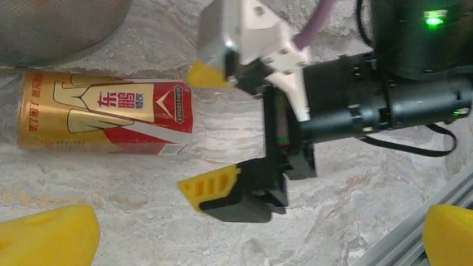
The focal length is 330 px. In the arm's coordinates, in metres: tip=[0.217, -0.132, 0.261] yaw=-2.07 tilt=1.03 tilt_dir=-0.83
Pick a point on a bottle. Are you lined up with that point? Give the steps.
Bottle: at (65, 112)
Spot straight below the gripper: (126, 259)
Gap right in the image ≈ -0.073 m
Gap up in the image ≈ 0.099 m
Image right, in the arm's axes = (cos(yaw), sin(yaw)) = (cos(-2.07), sin(-2.07)) = (-0.479, -0.878)
Image up, in the arm's axes = (-sin(yaw), cos(yaw)) = (0.878, -0.479)
Move = gap right × image right + gap up × image up = -0.073 × (-0.479, -0.878) + 0.099 × (0.878, -0.479) = (0.122, 0.017) m
Target = tip + move = (0.217, -0.132) + (0.122, 0.017) = (0.339, -0.115) m
Length of the move = √(0.122² + 0.017²) = 0.123 m
Lined up (within 0.02 m)? 0.123 ≥ 0.02, so no
